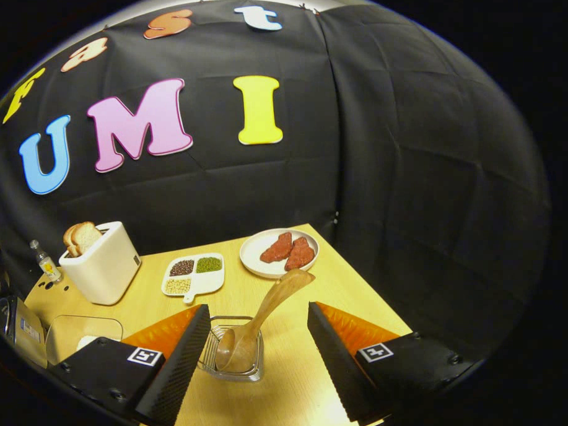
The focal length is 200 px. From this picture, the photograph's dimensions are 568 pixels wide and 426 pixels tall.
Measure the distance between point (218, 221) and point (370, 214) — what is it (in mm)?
628

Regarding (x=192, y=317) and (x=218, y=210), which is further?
(x=218, y=210)

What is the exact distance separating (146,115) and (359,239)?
1.044m

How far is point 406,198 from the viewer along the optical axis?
0.647 m

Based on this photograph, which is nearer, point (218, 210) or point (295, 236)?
point (295, 236)

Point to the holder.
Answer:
(259, 365)

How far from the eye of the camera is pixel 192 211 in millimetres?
654

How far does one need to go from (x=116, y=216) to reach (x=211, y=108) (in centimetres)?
55.6

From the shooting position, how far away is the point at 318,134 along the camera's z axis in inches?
31.01

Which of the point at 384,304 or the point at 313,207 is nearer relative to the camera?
the point at 384,304

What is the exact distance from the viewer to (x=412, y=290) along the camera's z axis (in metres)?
0.653

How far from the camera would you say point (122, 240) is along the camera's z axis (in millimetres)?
412

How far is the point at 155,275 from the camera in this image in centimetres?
44.1

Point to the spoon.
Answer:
(270, 308)

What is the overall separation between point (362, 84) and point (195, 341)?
96.8 cm

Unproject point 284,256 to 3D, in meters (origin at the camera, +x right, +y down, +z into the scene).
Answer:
(0.003, 0.127, 0.499)

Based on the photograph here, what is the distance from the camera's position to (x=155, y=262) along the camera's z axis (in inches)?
19.55

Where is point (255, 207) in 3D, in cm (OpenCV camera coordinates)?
(-11.0, -2.6, 76.5)

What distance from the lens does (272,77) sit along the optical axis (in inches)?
24.33
